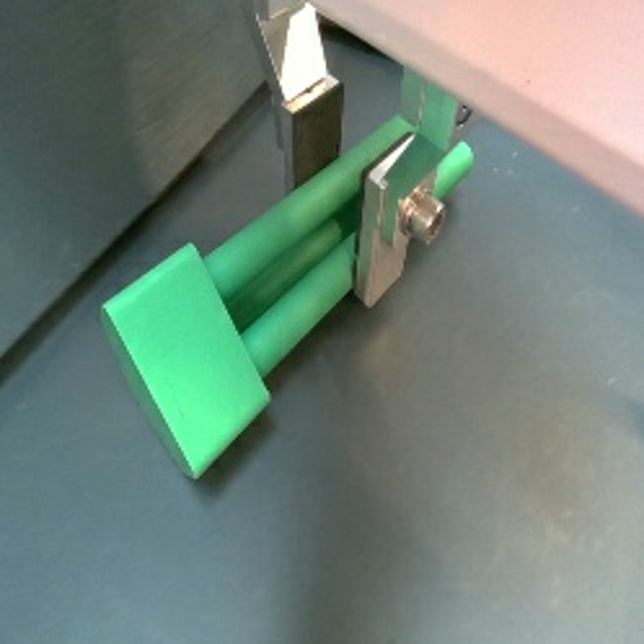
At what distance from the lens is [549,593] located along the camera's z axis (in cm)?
10.7

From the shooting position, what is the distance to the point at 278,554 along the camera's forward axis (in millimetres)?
110

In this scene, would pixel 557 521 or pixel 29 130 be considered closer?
pixel 557 521

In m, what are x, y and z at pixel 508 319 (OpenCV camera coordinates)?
(0.070, -0.001, 0.153)

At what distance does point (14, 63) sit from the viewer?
0.14m

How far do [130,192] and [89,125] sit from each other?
2.3 cm

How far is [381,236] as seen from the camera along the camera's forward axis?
0.13 m

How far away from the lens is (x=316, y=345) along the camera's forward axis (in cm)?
14.4

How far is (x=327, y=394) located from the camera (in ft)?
0.44

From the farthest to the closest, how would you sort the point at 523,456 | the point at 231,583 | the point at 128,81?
the point at 128,81, the point at 523,456, the point at 231,583

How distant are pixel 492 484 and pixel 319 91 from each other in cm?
11.0

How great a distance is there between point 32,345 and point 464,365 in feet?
0.49

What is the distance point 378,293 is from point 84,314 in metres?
0.11

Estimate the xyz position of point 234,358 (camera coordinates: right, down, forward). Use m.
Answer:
(-0.024, 0.008, 0.111)

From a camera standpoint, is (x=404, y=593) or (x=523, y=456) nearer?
(x=404, y=593)

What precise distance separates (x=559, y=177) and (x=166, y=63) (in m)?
0.19

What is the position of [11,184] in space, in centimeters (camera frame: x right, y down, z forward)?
(-10.5, -3.5, 13.5)

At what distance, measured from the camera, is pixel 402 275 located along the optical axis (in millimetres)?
163

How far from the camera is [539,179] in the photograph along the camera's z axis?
0.20 m

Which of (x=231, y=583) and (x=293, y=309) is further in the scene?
(x=293, y=309)

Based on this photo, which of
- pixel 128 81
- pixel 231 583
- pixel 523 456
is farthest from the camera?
pixel 128 81

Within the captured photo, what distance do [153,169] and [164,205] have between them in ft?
0.04

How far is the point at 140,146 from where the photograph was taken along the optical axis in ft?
0.55
